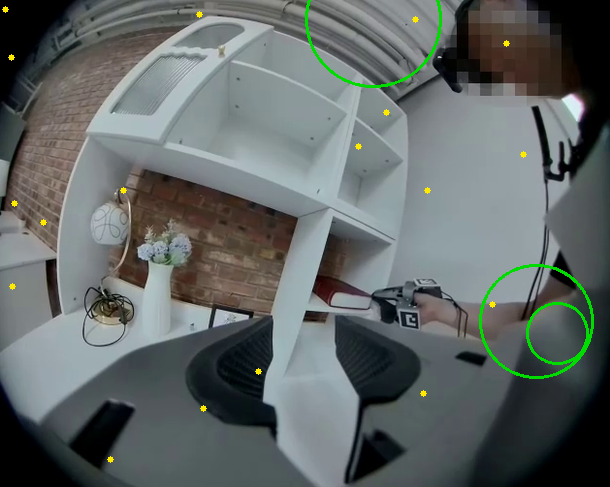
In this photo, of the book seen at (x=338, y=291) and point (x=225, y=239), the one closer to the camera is the book seen at (x=338, y=291).
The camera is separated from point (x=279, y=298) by 50.0 cm.
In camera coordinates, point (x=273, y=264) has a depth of 62.2 cm.
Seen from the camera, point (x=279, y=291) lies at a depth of 52.6 cm.
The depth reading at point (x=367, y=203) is 62.4 cm.
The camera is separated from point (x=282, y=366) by 33.7 cm.
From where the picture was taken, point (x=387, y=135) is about 57.9 cm away.
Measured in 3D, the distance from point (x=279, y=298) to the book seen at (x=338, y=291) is 22.9 cm.
